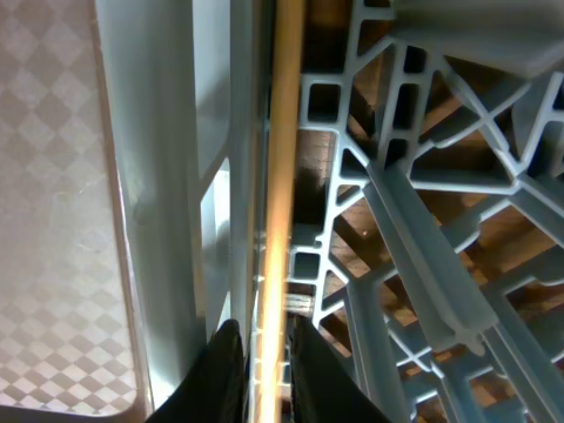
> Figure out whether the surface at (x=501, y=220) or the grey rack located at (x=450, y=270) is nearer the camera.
The grey rack located at (x=450, y=270) is closer.
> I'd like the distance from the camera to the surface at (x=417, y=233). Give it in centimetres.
Depth: 9.8 centimetres.
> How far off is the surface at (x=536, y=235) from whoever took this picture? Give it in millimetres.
Approximately 165 millimetres.
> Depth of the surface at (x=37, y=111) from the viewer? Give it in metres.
Around 0.146 metres.
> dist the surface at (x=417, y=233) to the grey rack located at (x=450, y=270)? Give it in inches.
About 0.6 inches apart.
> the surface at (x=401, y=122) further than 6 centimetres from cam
yes
